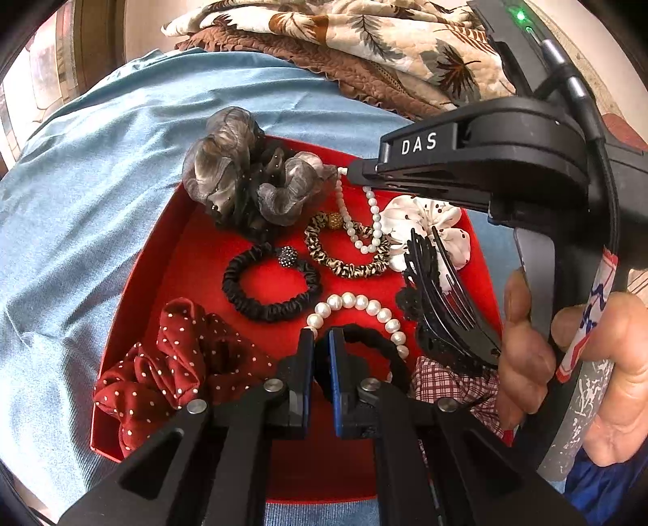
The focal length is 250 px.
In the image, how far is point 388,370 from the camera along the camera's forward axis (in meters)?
0.139

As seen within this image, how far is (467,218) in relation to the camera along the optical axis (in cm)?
20.0

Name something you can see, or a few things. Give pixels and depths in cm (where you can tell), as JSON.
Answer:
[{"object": "black scrunchie", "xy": [271, 283], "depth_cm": 15.0}, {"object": "black hair tie", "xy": [377, 344]}, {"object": "thin pearl strand", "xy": [374, 226]}, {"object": "black comb clip", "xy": [441, 299], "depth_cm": 14.1}, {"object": "leopard scrunchie", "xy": [348, 259], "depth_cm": 17.5}, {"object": "red tray", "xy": [194, 226], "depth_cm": 15.0}]

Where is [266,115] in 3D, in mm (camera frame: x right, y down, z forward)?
(-66, -186, 248)

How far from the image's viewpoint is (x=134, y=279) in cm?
9.7

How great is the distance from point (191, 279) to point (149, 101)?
0.326m

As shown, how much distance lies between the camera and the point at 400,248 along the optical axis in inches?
6.60

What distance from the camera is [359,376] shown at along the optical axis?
86 millimetres

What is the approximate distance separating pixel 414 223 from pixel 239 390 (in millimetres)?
156

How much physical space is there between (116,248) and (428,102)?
1.722 feet

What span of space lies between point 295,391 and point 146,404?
0.179 ft

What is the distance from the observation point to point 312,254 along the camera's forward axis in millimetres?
161

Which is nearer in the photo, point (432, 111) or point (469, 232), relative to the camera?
point (469, 232)

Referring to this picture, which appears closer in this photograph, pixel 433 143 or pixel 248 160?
pixel 433 143

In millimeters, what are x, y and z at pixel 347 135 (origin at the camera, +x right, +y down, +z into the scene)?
(32, -171, 280)

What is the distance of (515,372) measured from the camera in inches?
2.88

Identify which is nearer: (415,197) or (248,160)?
(248,160)

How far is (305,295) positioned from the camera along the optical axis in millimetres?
147
